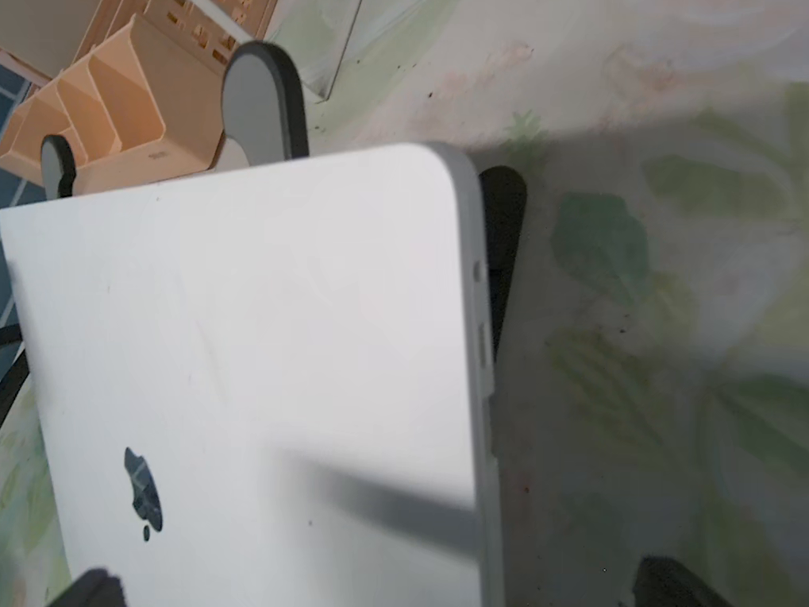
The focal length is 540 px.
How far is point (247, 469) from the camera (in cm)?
14.1
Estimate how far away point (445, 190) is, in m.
0.077
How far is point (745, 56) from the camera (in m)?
0.189
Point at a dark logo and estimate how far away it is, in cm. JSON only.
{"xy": [148, 505], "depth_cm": 20.6}
